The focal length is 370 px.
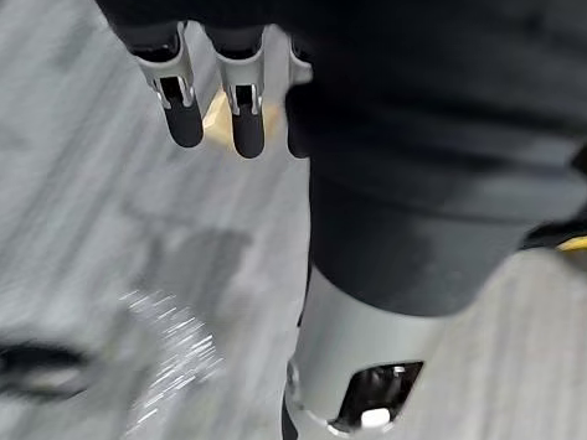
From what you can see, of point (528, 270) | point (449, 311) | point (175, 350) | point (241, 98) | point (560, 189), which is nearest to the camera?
point (560, 189)

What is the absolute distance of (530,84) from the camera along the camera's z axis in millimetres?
65

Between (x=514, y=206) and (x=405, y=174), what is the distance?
0.074 ft

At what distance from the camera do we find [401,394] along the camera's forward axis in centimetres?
12.9

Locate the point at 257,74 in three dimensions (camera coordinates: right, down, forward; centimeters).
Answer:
(-1.5, -6.2, 16.6)

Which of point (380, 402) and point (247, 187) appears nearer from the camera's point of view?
point (380, 402)

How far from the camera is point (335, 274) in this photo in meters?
0.100

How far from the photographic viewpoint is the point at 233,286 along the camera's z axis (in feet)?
2.155

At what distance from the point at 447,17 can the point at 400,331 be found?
0.234ft

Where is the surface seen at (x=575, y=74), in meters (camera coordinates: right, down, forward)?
(0.047, -0.024, 0.064)

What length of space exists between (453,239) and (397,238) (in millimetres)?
11

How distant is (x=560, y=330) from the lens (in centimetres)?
87.1

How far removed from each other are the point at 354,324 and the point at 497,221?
1.86 inches

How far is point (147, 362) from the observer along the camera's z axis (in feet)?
1.934

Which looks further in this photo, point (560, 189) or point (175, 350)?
point (175, 350)

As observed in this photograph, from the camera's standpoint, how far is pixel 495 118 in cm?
6.4

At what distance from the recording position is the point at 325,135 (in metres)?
0.076
